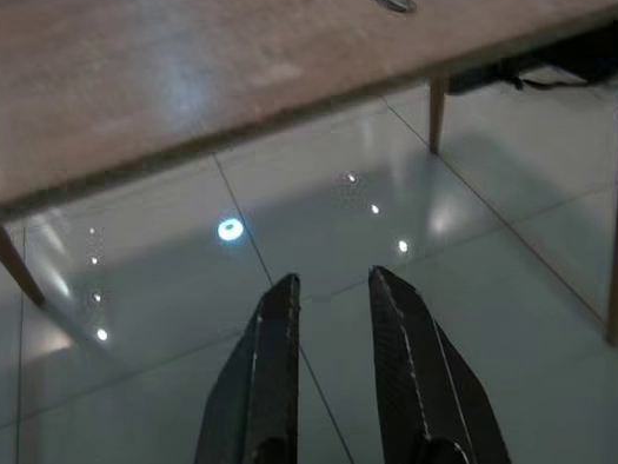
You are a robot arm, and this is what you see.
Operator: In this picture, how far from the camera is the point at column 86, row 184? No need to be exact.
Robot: roughly 250 mm
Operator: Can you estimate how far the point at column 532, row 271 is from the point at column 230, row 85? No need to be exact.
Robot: roughly 854 mm
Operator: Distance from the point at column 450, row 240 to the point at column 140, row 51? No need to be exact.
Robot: roughly 846 mm
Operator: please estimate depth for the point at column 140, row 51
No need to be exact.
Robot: roughly 324 mm
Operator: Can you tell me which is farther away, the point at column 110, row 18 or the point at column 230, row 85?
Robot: the point at column 110, row 18
